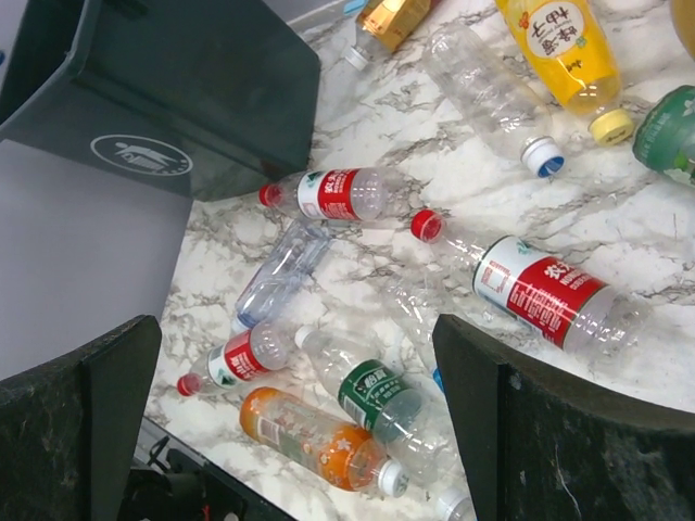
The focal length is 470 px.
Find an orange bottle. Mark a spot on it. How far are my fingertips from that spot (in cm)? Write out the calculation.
Where the fingertips would meet: pixel (293, 321), depth ≈ 14.9 cm
Orange bottle: pixel (319, 440), depth ≈ 48.1 cm
Forward = object depth - fingertip depth = 48.1 - 14.9 = 33.2 cm
Right of the fingertips ≈ 1.2 cm
Down from the fingertips ≈ 16.2 cm
Total distance = √(forward² + right² + down²) = √(33.2² + 1.2² + 16.2²) = 37.0 cm
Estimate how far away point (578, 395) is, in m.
0.080
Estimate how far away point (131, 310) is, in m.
0.874
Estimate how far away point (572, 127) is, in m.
0.447
